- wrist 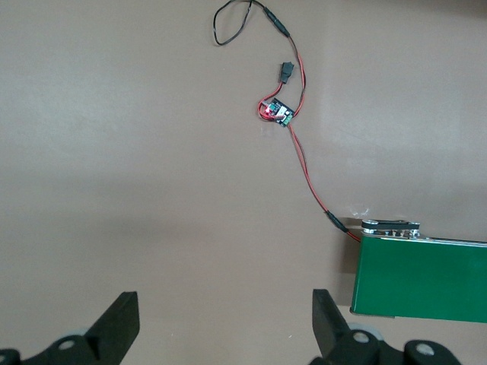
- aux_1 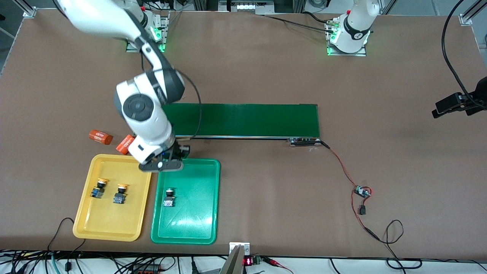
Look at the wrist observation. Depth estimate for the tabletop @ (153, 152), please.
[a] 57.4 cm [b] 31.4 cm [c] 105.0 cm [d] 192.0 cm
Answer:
a
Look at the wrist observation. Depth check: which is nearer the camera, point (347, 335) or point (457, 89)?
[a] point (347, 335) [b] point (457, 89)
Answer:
a
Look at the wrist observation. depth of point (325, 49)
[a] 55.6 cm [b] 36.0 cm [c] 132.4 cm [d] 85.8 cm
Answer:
a
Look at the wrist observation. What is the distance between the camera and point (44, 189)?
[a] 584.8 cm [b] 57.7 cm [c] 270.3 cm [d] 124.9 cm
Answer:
b
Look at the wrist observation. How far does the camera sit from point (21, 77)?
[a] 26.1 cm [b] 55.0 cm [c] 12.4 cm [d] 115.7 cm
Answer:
b
